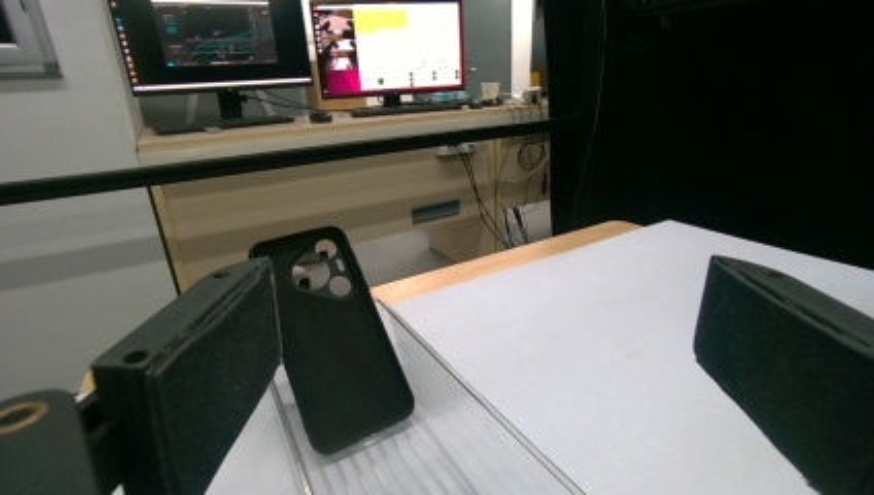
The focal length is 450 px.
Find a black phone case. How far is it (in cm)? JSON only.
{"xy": [353, 394], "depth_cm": 32.0}
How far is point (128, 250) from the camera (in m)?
1.237
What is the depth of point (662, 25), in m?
1.452
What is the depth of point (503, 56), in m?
4.118
